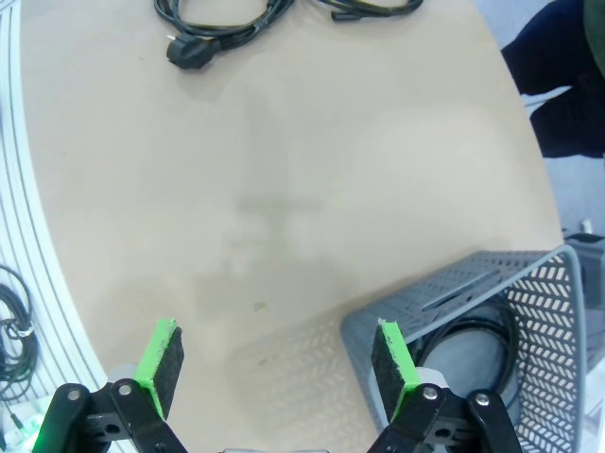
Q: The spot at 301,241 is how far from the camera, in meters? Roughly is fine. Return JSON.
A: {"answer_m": 0.34}
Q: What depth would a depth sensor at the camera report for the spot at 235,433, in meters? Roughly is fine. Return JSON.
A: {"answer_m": 0.33}
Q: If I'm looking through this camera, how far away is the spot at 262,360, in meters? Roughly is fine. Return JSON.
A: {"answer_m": 0.33}
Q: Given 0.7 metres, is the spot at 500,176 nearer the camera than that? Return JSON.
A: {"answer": true}
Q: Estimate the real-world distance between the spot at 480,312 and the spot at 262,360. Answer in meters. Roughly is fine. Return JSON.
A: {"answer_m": 0.25}
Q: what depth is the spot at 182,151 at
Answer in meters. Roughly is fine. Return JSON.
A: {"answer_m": 0.32}
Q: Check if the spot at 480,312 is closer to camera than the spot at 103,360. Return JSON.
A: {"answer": false}
